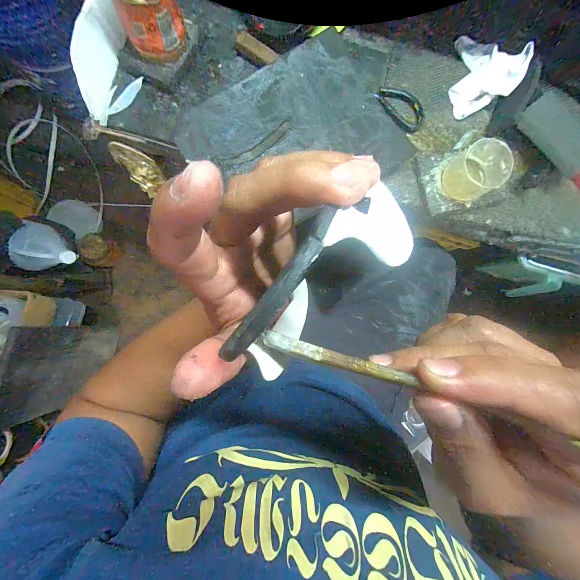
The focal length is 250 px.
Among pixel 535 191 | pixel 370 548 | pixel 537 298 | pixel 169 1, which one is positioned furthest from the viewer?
pixel 537 298

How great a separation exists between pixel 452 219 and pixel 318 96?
0.913 ft

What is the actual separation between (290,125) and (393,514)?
460 millimetres

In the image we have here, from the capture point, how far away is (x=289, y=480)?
17.8 cm

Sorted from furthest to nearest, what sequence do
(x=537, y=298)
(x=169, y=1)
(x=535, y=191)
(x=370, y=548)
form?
(x=537, y=298)
(x=535, y=191)
(x=169, y=1)
(x=370, y=548)

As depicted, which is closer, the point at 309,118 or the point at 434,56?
the point at 309,118

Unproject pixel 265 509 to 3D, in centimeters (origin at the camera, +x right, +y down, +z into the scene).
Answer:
(-1.5, 13.6, 15.5)

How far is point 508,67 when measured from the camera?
37.5 centimetres

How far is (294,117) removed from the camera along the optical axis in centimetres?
37.5

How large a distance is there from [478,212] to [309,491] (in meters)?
0.434

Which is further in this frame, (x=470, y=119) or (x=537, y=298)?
(x=537, y=298)

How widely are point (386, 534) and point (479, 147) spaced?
0.476 m

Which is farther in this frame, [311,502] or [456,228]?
[456,228]

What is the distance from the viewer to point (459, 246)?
1.394ft

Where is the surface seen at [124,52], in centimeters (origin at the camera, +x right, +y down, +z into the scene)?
(-24.1, -34.6, 36.7)

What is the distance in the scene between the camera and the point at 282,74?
14.56 inches

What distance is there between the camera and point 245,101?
365 mm

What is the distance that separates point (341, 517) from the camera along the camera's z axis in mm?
175

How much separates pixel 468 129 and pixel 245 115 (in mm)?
346

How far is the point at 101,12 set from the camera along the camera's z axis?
336 millimetres

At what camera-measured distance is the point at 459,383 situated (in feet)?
0.289

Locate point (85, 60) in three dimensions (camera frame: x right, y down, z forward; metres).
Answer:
(-0.277, -0.311, 0.340)
